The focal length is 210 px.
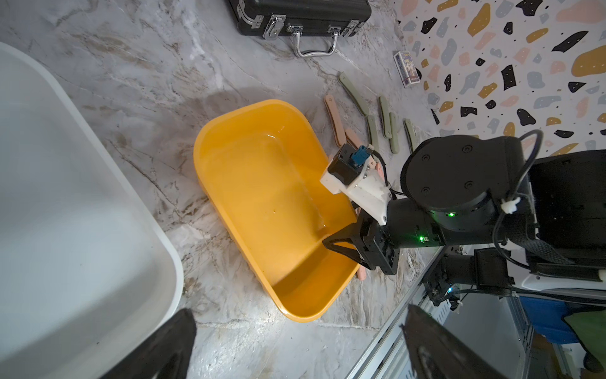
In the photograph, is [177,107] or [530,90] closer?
[177,107]

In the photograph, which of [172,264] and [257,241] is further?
[257,241]

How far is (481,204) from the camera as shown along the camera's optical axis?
153mm

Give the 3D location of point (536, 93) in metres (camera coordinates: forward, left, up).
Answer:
(0.525, -0.584, 0.240)

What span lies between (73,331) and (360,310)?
1.203ft

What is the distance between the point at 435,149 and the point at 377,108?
36.9cm

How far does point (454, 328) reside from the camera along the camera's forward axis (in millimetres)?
523

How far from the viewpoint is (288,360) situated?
0.953 ft

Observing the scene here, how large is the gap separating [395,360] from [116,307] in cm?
44.7

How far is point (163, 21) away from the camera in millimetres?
275

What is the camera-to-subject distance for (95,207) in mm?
212

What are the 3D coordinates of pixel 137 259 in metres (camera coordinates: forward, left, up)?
(0.222, 0.170, -0.061)

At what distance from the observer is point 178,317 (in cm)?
8.6

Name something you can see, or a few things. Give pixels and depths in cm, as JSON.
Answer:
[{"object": "mustard-yellow storage box", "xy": [262, 184], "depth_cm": 30.6}]

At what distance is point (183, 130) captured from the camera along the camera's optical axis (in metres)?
0.267

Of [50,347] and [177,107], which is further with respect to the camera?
[177,107]

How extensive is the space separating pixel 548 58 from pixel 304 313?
759 mm

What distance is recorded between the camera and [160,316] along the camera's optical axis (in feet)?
0.595
